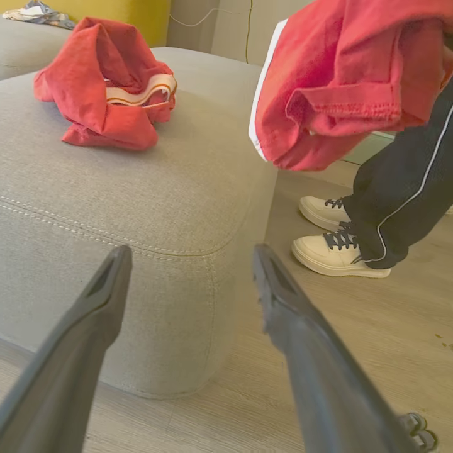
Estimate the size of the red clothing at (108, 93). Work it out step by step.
True size: about 15.5 cm
Edge pixels: (68, 142), (148, 45)
Apparent size = sqrt((148 - 68)^2 + (142 - 45)^2) = 126 px
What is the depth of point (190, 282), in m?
0.304
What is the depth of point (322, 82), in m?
0.216
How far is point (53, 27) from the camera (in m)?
0.963
